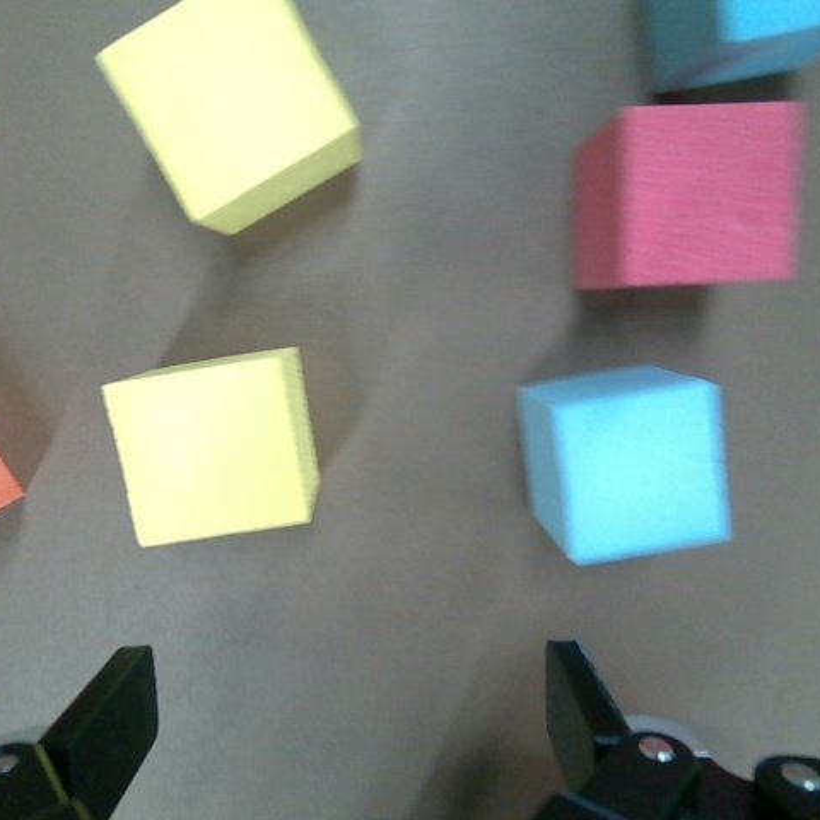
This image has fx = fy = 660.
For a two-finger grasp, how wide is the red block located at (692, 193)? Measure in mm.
82 mm

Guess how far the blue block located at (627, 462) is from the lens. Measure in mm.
242 mm

